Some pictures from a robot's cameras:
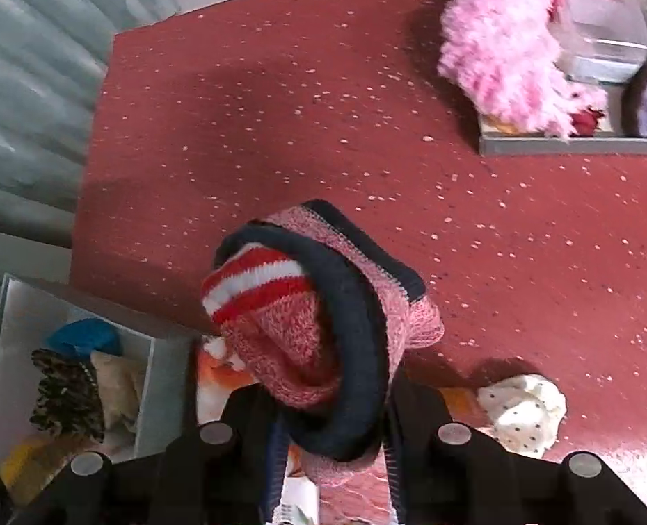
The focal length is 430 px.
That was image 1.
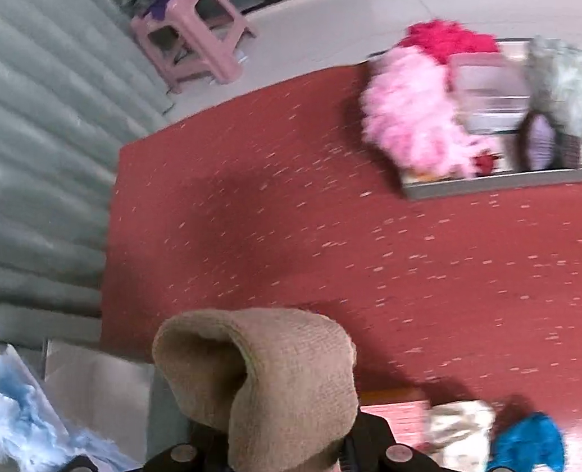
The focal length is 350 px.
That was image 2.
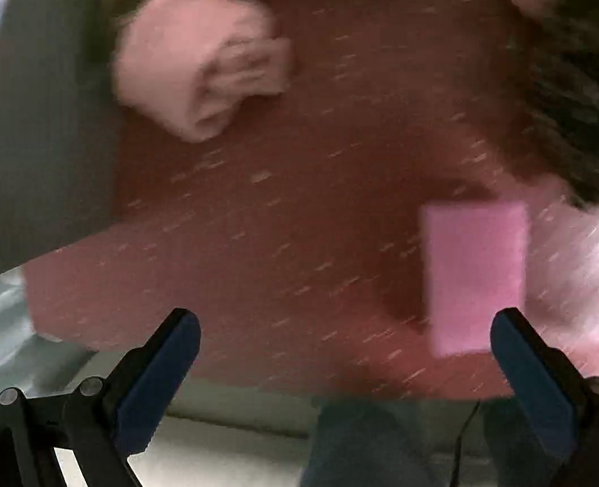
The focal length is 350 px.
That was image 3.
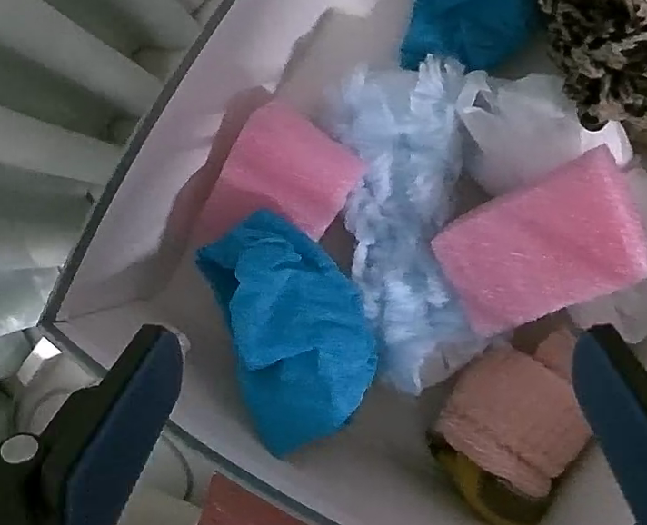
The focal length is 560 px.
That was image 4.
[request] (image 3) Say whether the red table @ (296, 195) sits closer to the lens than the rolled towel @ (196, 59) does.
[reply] Nope
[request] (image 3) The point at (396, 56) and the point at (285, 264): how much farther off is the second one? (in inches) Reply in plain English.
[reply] The range offset of the point at (285, 264) beyond the point at (396, 56) is 1.4 in.
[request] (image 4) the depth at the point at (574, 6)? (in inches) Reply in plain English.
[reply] The distance from the camera to the point at (574, 6) comes out to 5.6 in.
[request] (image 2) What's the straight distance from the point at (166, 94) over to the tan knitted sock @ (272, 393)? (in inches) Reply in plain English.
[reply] A straight line from the point at (166, 94) to the tan knitted sock @ (272, 393) would be 59.8 in long.
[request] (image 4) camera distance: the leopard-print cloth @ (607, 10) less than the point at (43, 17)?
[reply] Yep
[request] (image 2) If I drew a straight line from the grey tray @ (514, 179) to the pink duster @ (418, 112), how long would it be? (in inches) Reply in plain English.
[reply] The vector from the grey tray @ (514, 179) to the pink duster @ (418, 112) has a length of 4.5 in.
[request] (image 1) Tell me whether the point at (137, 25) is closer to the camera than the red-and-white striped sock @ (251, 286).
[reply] Nope
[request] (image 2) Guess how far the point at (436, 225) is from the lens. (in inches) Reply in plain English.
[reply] The camera is separated from the point at (436, 225) by 12.5 in.
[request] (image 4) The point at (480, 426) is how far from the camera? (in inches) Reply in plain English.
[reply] From the lens, the point at (480, 426) is about 7.6 in away.
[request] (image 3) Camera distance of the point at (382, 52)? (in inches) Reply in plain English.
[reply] Measured from the camera, the point at (382, 52) is 5.2 in away.
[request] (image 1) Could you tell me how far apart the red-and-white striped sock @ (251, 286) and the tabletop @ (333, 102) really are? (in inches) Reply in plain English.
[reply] The red-and-white striped sock @ (251, 286) and the tabletop @ (333, 102) sit about 11.9 in from each other.
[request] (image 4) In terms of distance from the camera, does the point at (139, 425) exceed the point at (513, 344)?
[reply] Nope
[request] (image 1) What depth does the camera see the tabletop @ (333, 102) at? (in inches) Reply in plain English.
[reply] The tabletop @ (333, 102) lies at roughly 14.1 in from the camera.
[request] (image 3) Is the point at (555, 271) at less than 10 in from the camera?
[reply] Yep
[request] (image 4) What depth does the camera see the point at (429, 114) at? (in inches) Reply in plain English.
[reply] The camera depth at the point at (429, 114) is 7.4 in.
